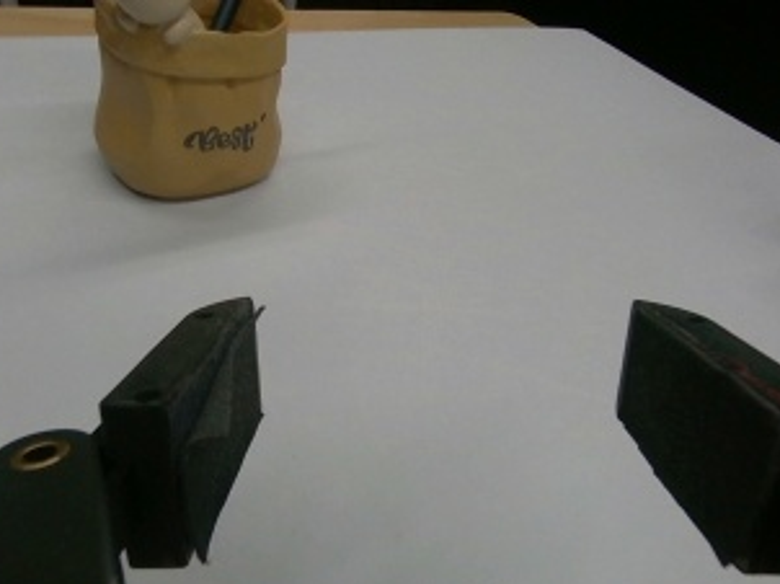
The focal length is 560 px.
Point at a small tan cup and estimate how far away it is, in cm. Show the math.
Pixel: (189, 130)
Edge pixels: (99, 99), (275, 99)
Size in pixels = 275 - 99 = 176 px
Physical size ~ 7.5 cm
Distance = focal length * physical size / size in pixels = 560 * 7.5 / 176 = 23.9 cm
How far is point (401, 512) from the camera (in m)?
0.174
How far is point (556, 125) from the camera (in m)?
0.433
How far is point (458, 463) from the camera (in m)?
0.192
